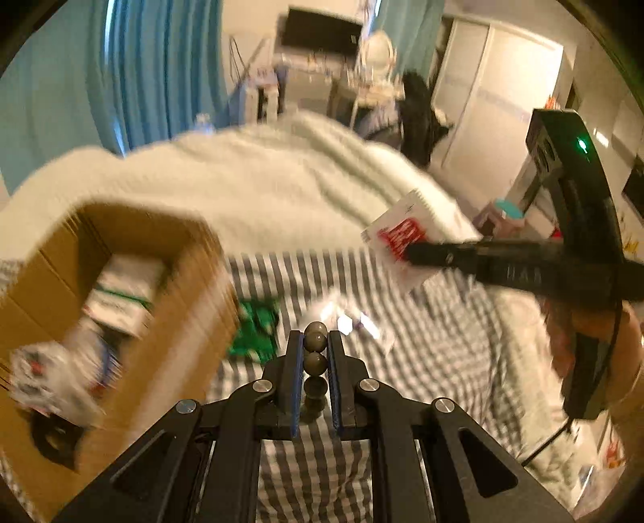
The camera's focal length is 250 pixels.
distance camera the green packet at column 254, row 326
I need it in centimeters. Tell me briefly.
Answer: Close to 27.1 cm.
depth from camera for the open cardboard box at column 193, row 318
I need it in centimeters. Answer in a sentence.
Answer: Its depth is about 15.7 cm.
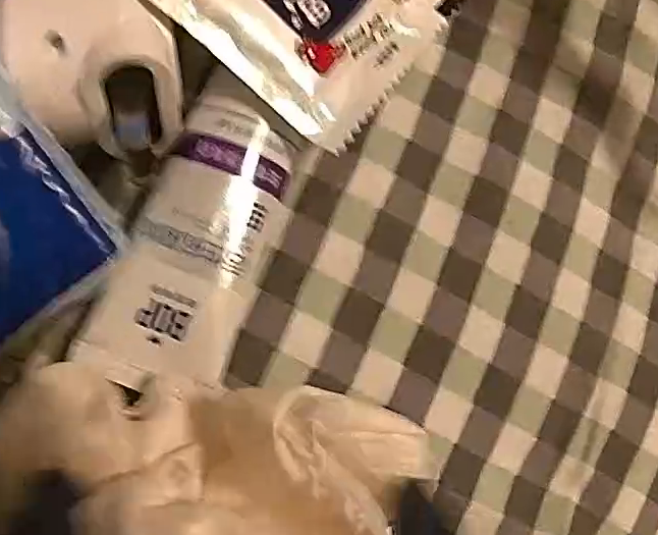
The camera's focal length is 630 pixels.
distance camera the white tube at column 198, row 241
I need it in centimeters. Tell me briefly.
Answer: Close to 13.1 cm.
depth from camera for point column 78, row 492
I need it in centimeters. Answer in a sentence.
Answer: Its depth is about 10.1 cm.
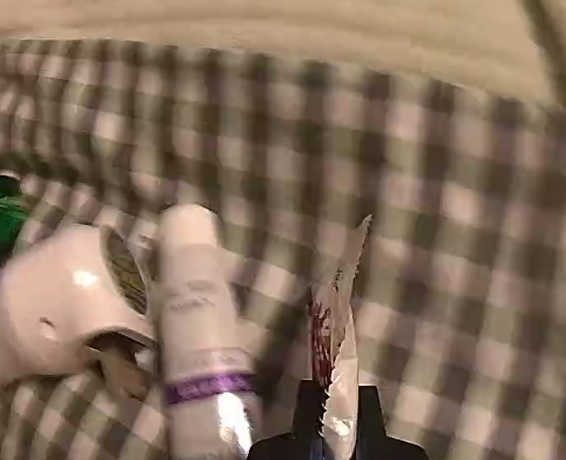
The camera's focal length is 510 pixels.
distance camera point column 484, row 86
I need it in centimeters. Tell me briefly.
Answer: Close to 15.4 cm.
depth from camera for point column 54, row 51
I need it in centimeters. Answer in a sentence.
Answer: Its depth is about 19.7 cm.
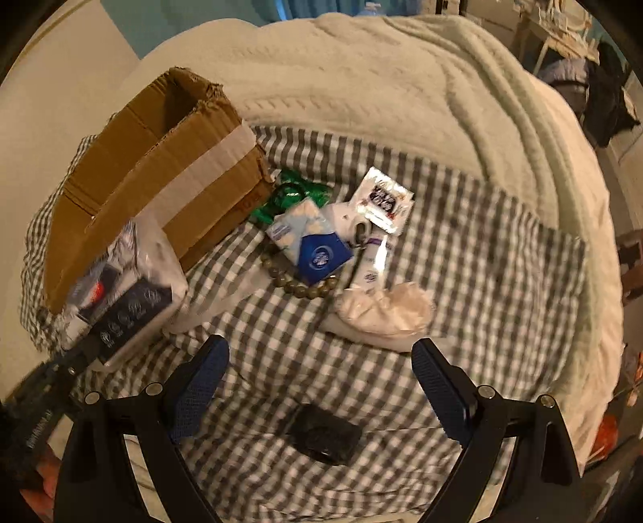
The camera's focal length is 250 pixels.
distance camera the white sachet at column 384, row 201
I need it in centimeters. Tell me briefly.
Answer: Close to 24.7 cm.
depth from camera for point column 227, row 314
I need it in centimeters. Answer in a sentence.
Answer: Its depth is about 23.6 cm.
